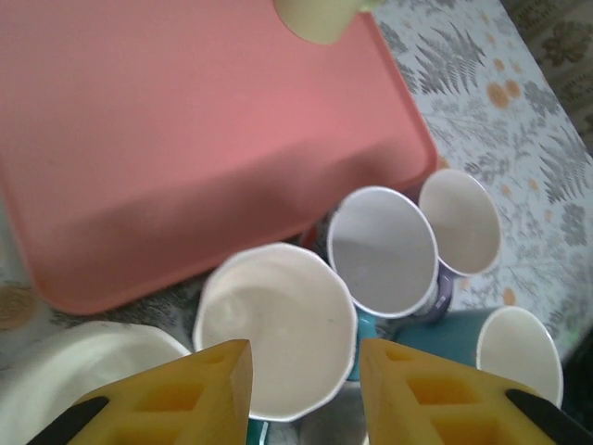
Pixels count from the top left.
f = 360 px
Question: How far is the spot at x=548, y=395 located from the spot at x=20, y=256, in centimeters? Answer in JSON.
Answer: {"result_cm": 37.0}

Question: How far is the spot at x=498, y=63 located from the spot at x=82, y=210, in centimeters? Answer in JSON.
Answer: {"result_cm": 55.2}

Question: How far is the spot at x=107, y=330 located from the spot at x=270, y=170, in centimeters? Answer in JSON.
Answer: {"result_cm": 20.1}

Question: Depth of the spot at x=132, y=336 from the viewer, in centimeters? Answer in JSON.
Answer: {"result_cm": 15.1}

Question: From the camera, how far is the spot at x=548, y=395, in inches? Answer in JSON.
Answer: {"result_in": 9.9}

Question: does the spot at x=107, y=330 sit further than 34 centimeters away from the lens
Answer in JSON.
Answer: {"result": false}

